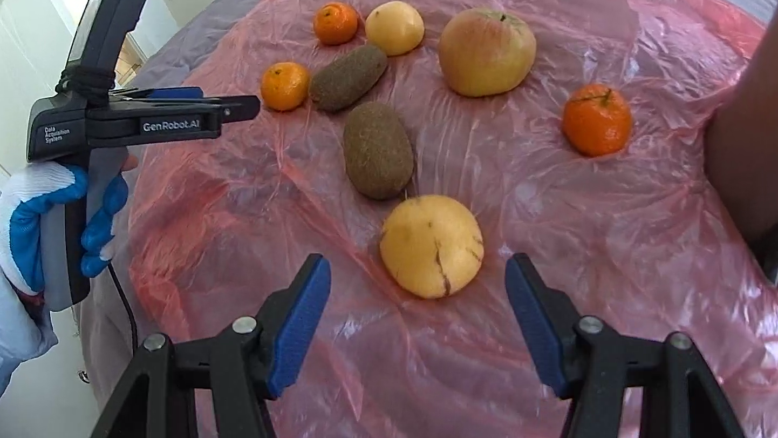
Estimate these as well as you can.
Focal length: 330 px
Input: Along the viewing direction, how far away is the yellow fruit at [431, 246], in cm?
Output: Roughly 15.0 centimeters
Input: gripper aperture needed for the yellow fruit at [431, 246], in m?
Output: Roughly 0.052 meters
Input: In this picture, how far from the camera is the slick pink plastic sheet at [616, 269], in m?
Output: Roughly 0.142 meters
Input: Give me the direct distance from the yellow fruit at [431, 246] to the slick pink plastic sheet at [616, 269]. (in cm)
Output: Roughly 9.7 centimeters
